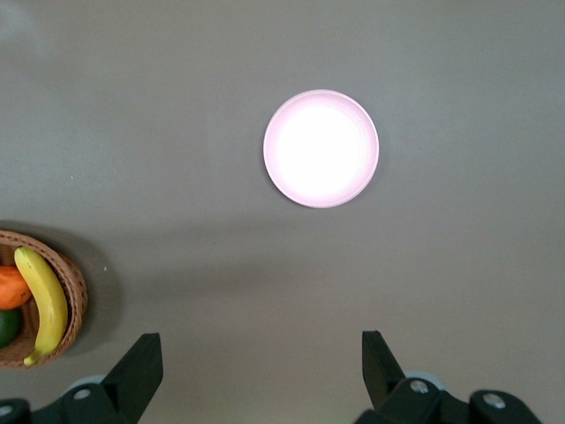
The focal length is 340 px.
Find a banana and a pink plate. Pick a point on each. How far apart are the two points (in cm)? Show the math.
Banana: at (38, 274), depth: about 58.5 cm
Pink plate: at (320, 146), depth: about 59.9 cm
Difference across the image: about 53.7 cm
Depth difference = 59.9 - 58.5 = 1.4 cm
Total distance = sqrt(difference across the image^2 + depth difference^2) = sqrt(53.7^2 + 1.4^2) = 53.7 cm
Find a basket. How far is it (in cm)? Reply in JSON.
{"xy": [71, 278], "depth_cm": 57.8}
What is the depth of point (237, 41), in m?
0.589
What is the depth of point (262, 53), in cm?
59.1
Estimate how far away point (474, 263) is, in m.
0.629
